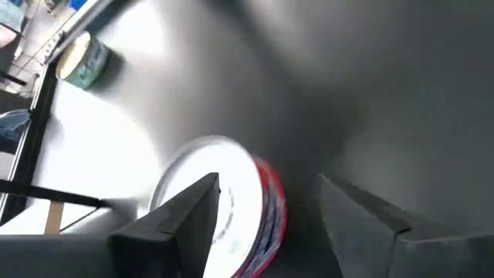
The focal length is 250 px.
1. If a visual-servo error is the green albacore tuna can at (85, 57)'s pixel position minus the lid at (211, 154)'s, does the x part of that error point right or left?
left
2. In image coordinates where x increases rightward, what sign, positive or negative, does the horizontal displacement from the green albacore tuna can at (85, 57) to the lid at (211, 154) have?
positive
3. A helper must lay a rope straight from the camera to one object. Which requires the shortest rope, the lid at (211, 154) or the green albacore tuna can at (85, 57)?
the lid
